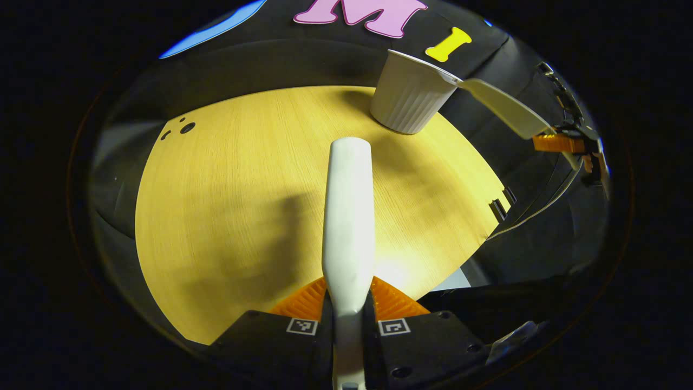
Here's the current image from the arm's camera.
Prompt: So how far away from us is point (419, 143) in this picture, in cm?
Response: Point (419, 143) sits about 45.1 cm away.

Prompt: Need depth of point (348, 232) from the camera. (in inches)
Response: It's about 4.3 in away.

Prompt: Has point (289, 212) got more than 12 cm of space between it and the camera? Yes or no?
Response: yes

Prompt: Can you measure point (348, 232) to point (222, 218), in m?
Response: Approximately 0.251 m.

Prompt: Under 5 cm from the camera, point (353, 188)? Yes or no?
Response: no

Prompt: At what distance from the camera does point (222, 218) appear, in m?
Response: About 0.241 m.

